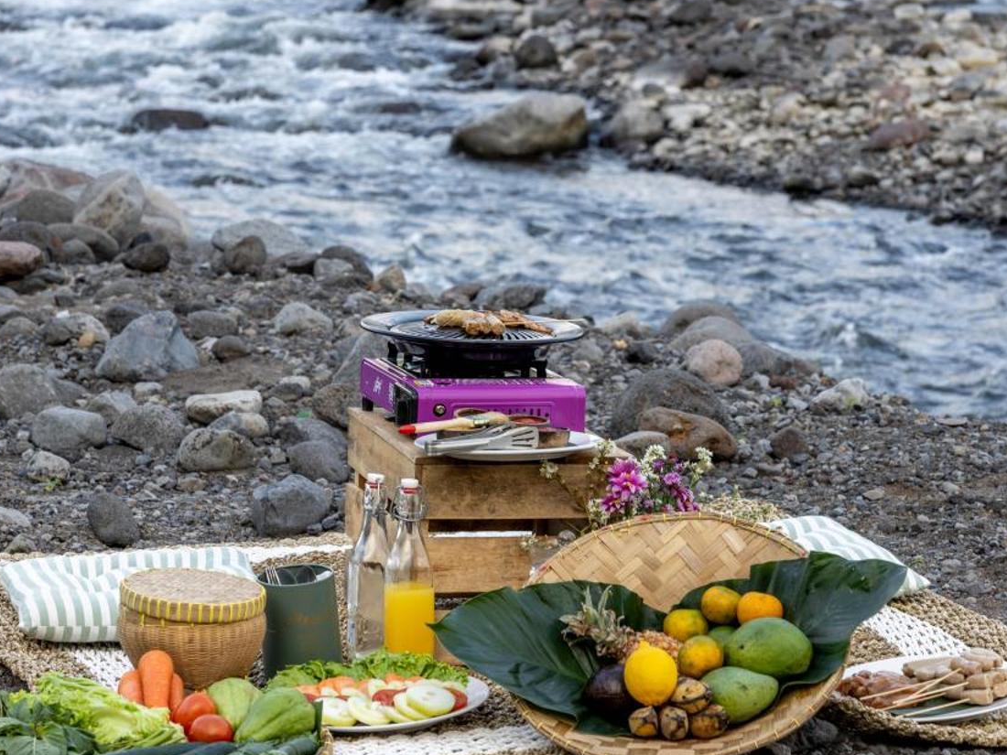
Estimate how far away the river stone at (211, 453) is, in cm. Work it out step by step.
Edges: (175, 455), (256, 455)
Physical size ≈ 29.9 cm
Apparent size = 256 - 175 = 81 px
Focal length ≈ 1950 px
Depth = focal length * physical size / apparent size = 1950 * 29.9 / 81 = 719.8 cm
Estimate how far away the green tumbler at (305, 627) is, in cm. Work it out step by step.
Edges: (270, 567), (270, 678)
Physical size ≈ 28.8 cm
Apparent size = 678 - 567 = 111 px
Depth = focal length * physical size / apparent size = 1950 * 28.8 / 111 = 505.9 cm
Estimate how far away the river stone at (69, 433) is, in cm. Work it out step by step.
Edges: (30, 432), (108, 432)
Physical size ≈ 29.2 cm
Apparent size = 108 - 30 = 78 px
Depth = focal length * physical size / apparent size = 1950 * 29.2 / 78 = 730.0 cm
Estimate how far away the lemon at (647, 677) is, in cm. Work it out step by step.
Edges: (649, 642), (649, 706)
Physical size ≈ 15.1 cm
Apparent size = 706 - 642 = 64 px
Depth = focal length * physical size / apparent size = 1950 * 15.1 / 64 = 460.1 cm
